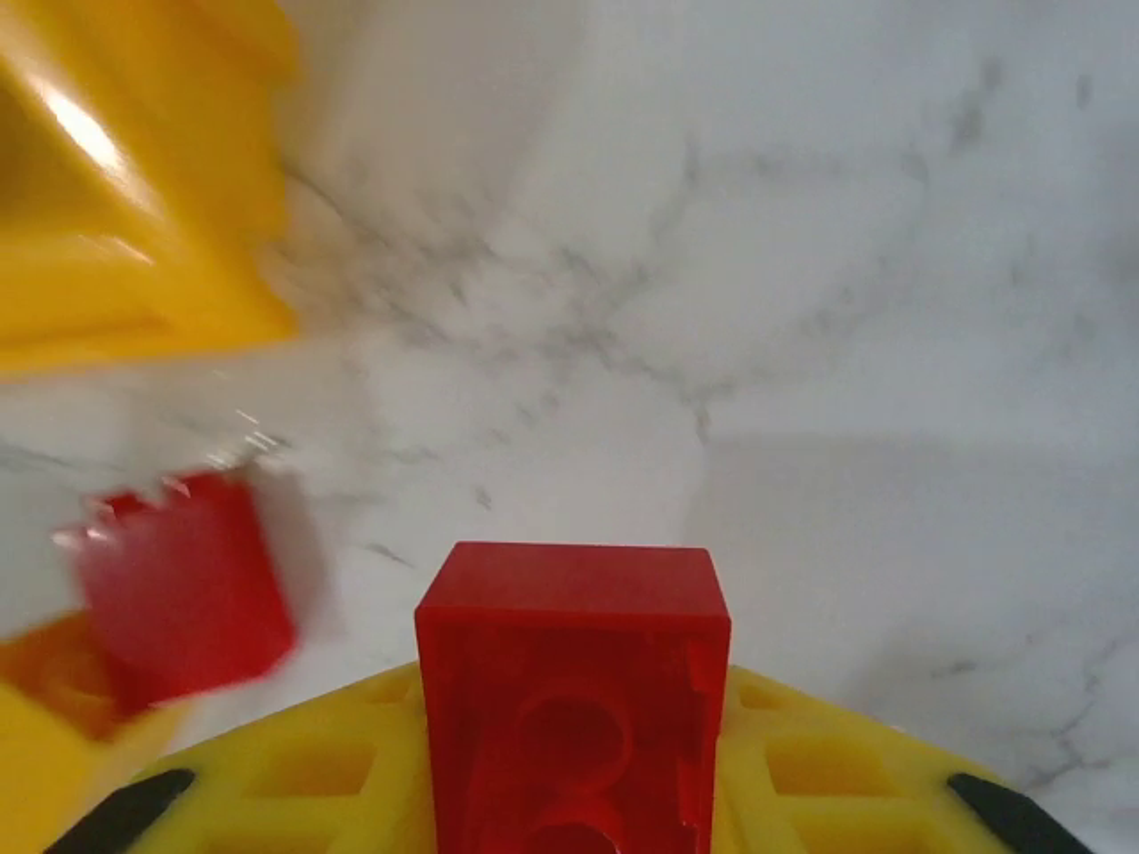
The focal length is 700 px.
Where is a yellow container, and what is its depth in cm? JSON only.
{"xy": [145, 187], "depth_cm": 8.8}
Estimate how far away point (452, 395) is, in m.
0.140
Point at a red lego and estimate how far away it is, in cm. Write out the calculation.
Location: (575, 659)
Edge pixels: (426, 698), (721, 698)
Size in pixels = 721 - 426 = 295 px
Real size ≈ 3.1 cm
Depth = focal length × real size / size in pixels = 700 × 3.1 / 295 = 7.4 cm
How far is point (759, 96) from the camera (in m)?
0.128
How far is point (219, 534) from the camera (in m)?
0.132
